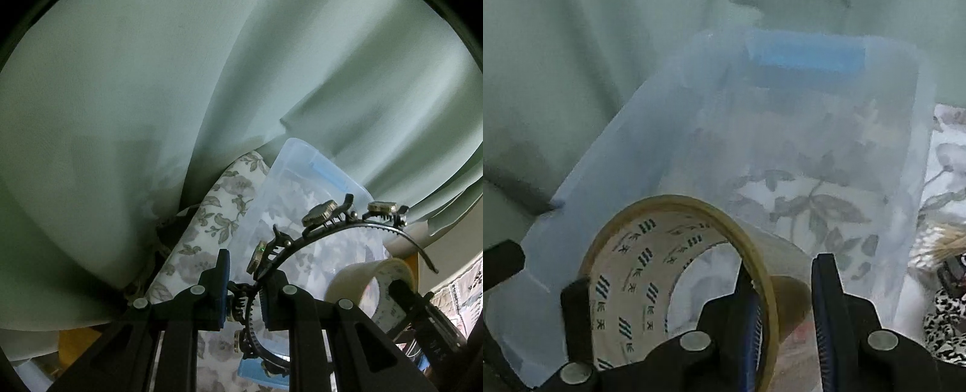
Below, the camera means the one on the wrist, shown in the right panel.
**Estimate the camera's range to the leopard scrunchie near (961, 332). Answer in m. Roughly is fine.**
Approximately 0.24 metres.

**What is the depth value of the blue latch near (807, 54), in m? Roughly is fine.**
It's roughly 0.29 metres from the lens.

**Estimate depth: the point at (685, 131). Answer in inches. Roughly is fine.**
Maybe 14 inches.

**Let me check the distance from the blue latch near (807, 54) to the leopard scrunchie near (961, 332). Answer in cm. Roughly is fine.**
About 25 centimetres.

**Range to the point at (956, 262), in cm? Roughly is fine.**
Maybe 26 centimetres.

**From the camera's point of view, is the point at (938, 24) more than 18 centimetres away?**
Yes.

